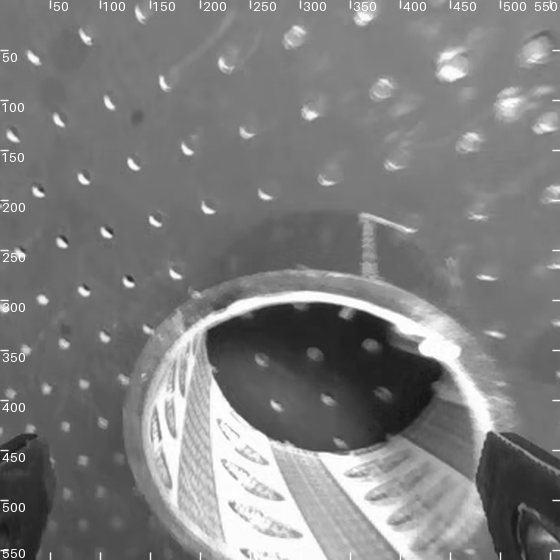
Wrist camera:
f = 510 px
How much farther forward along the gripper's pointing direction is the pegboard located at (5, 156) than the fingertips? 0.086 meters
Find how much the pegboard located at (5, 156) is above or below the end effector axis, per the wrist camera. Up by 0.033 meters
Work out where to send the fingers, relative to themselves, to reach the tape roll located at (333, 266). Right by 0.013 meters / up by 0.028 meters / forward by 0.020 meters
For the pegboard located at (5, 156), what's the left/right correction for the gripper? Left by 0.085 meters
